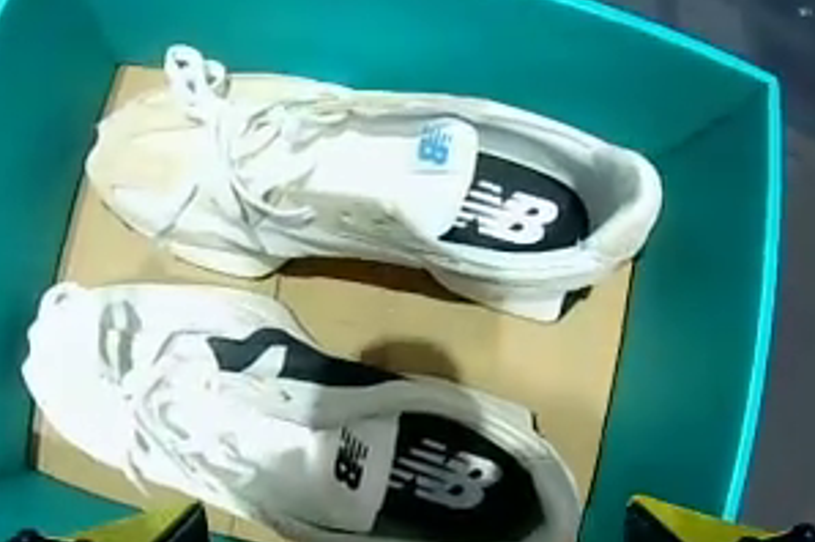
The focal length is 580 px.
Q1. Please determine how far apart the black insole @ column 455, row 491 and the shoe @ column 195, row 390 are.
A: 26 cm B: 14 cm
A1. B

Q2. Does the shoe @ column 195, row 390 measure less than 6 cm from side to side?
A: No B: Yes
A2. A

